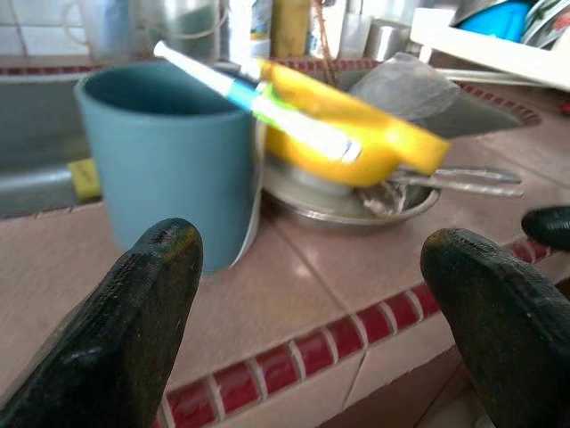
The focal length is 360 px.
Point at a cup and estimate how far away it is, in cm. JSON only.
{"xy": [170, 160], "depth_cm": 13.2}
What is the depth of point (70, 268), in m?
0.186
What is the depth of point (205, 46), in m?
0.494
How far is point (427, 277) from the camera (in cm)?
9.9
